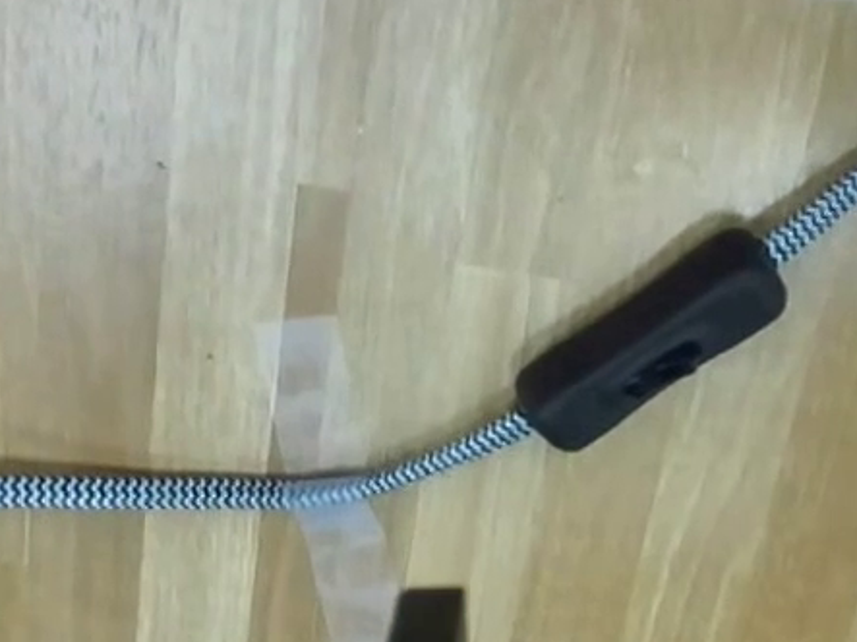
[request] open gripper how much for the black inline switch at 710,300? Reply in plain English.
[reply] Best guess: 19 mm.
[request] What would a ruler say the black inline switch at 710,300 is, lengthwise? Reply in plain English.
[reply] Probably 59 mm.
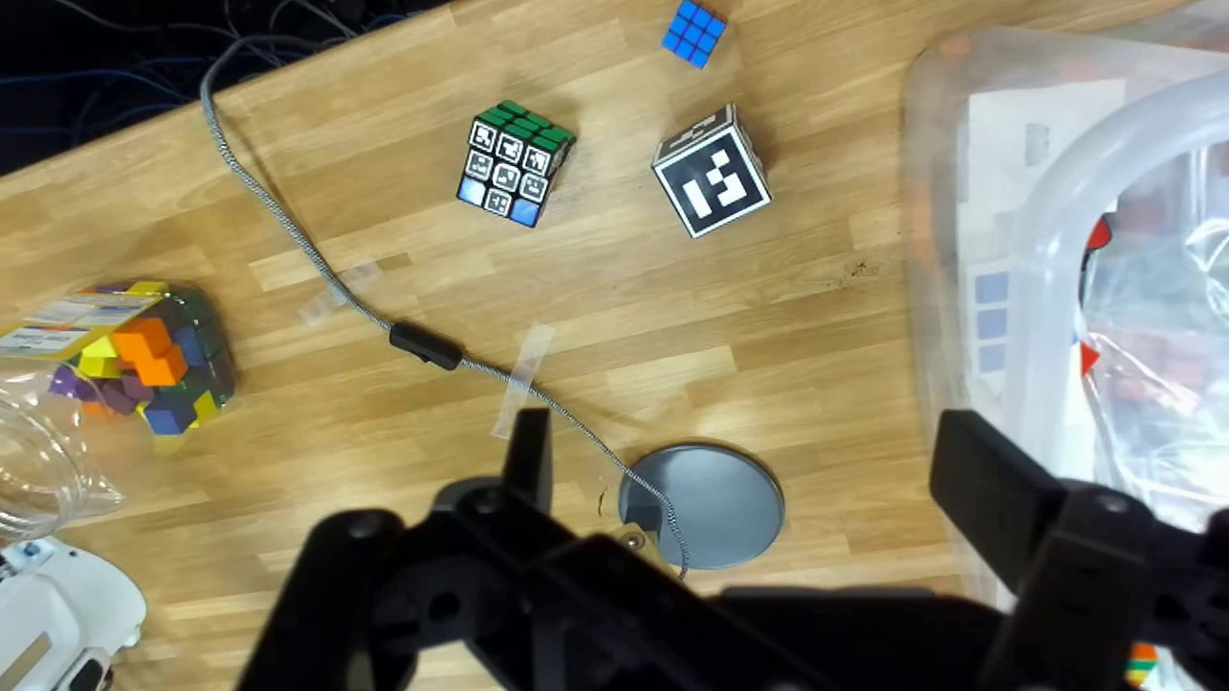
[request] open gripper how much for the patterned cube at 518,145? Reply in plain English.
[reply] Best guess: 57 mm.
